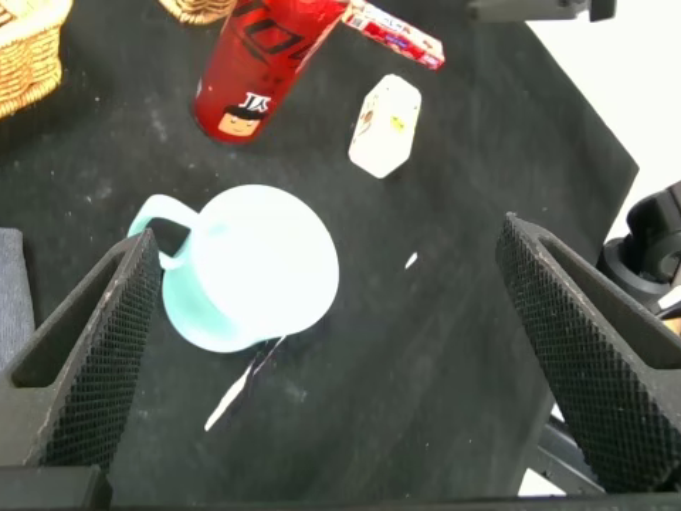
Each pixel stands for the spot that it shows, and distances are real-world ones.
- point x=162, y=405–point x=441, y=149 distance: 14.7 inches
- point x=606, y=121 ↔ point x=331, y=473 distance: 27.8 inches
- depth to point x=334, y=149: 16.1 inches
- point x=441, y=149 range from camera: 19.5 inches
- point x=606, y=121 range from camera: 29.7 inches
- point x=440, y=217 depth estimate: 18.0 inches
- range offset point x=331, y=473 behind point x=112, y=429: 8.7 inches
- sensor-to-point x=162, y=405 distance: 10.3 inches
